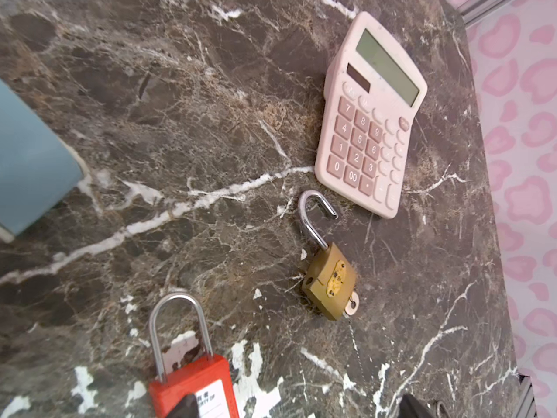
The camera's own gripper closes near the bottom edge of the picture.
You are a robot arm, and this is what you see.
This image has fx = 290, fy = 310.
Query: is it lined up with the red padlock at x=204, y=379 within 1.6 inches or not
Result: no
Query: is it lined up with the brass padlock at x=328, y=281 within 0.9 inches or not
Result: no
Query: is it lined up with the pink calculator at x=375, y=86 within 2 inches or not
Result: no
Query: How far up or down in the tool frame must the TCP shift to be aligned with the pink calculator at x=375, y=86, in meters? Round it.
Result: 0.09 meters up
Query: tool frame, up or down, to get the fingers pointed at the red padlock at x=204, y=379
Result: down
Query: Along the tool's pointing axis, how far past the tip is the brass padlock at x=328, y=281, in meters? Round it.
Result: 0.13 meters
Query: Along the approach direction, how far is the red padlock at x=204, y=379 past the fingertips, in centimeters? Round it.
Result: 5 centimeters
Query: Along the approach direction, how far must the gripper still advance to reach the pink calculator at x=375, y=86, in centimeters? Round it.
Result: 26 centimeters
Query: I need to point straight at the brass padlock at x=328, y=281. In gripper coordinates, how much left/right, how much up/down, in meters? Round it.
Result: 0.03 meters right; 0.04 meters down
